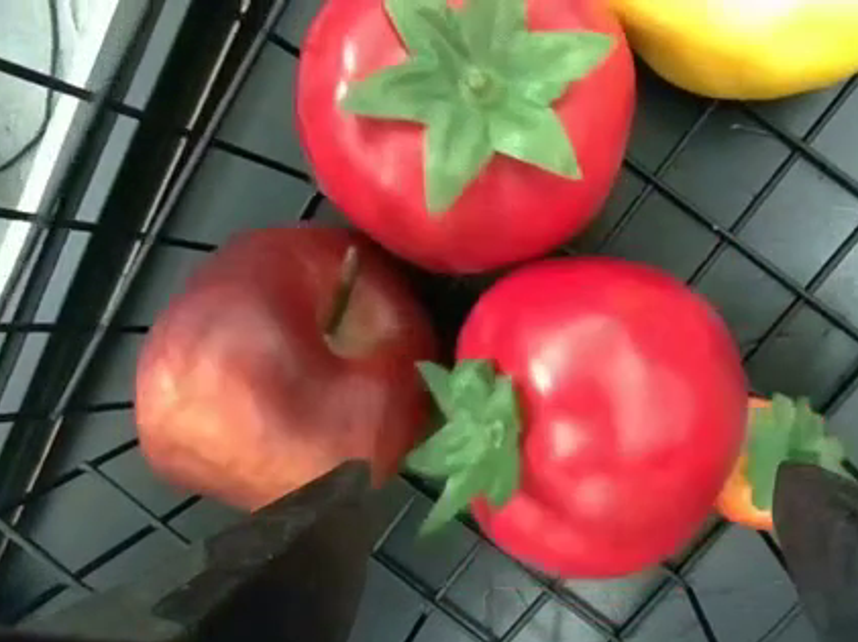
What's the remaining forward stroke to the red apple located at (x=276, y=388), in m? The red apple located at (x=276, y=388): 0.027 meters.
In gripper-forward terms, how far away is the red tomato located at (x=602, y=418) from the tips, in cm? 1.4 centimeters.
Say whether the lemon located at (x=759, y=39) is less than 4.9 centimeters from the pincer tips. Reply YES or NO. NO
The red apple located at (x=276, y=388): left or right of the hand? The answer is left.
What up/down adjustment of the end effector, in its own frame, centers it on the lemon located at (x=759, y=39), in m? It's 0.073 meters up.
